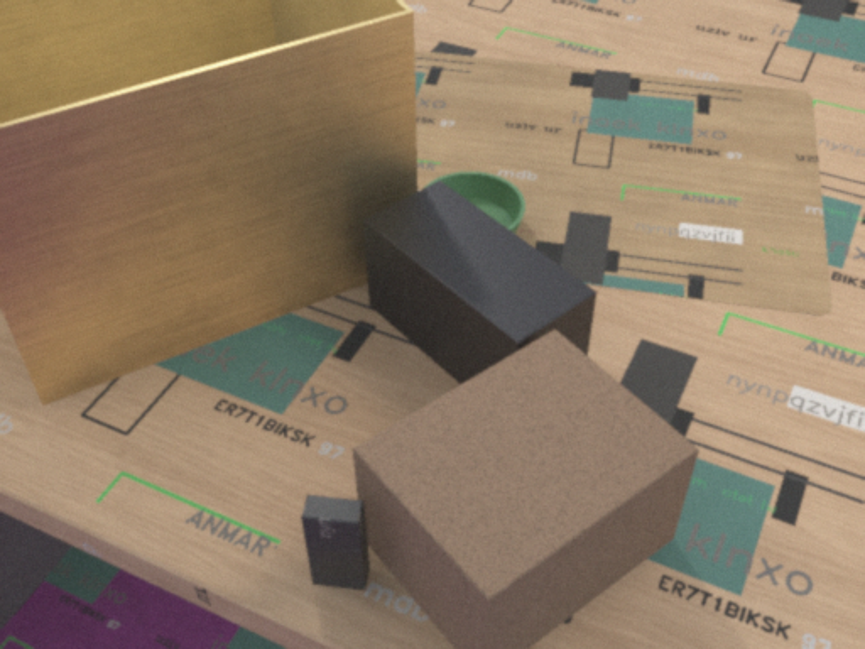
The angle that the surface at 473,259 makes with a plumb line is 90 deg.
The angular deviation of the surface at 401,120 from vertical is 0 deg.
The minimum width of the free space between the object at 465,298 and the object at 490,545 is 0.7 centimetres.
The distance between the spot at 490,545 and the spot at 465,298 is 16.9 centimetres.
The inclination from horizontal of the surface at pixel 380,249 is 90 deg.
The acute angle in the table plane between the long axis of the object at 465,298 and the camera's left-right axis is 50 deg.
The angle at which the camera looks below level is 45 deg.
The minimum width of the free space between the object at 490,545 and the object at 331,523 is 0.7 centimetres.
